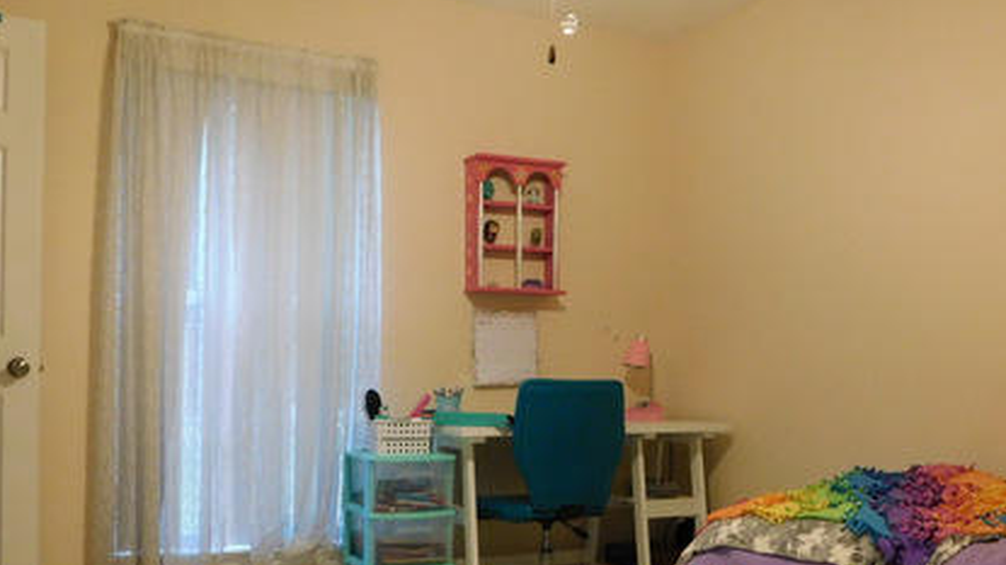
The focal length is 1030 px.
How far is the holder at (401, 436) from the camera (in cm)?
373.1
